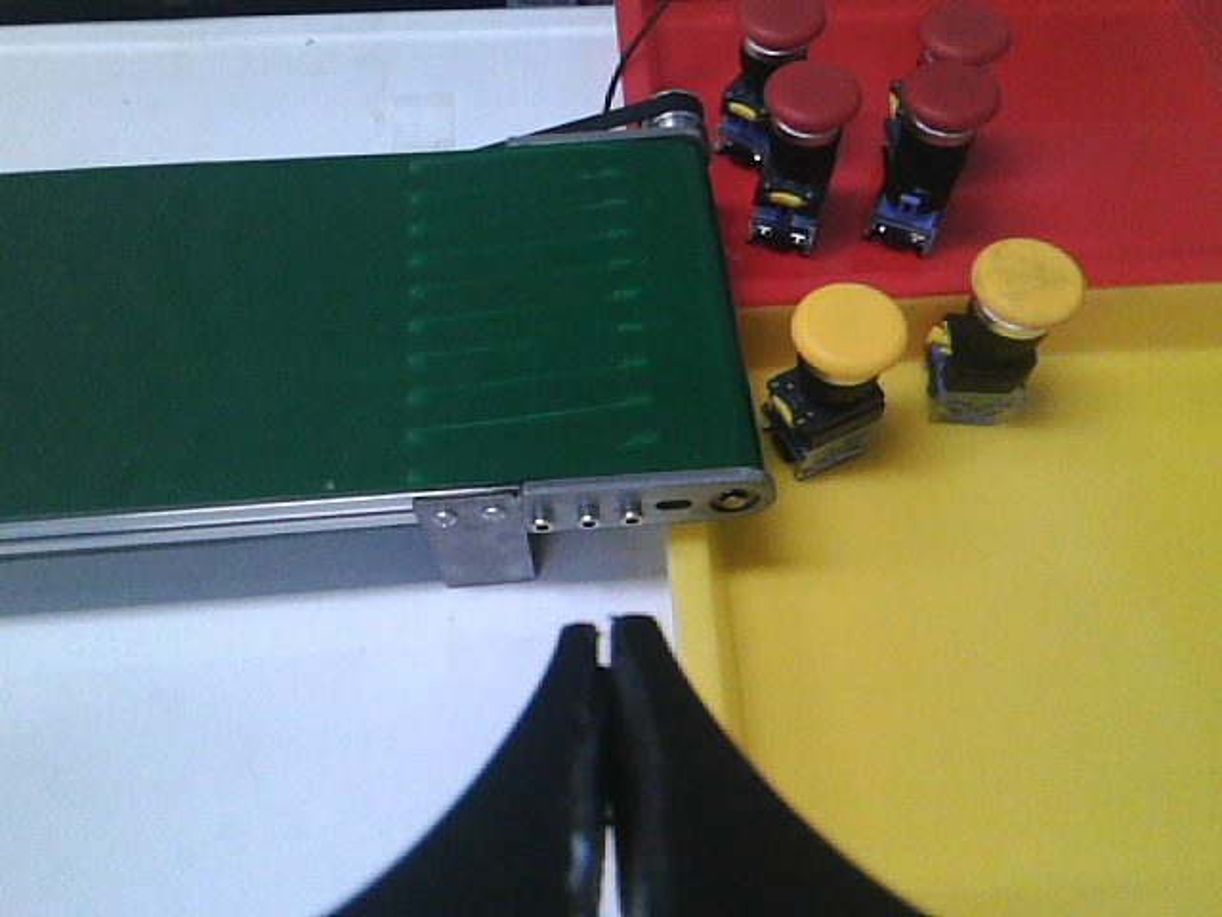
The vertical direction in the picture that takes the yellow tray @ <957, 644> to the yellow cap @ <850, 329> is up.
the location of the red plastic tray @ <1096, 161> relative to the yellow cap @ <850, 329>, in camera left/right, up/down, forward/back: 15.6 cm to the right, 9.7 cm up and 14.6 cm forward
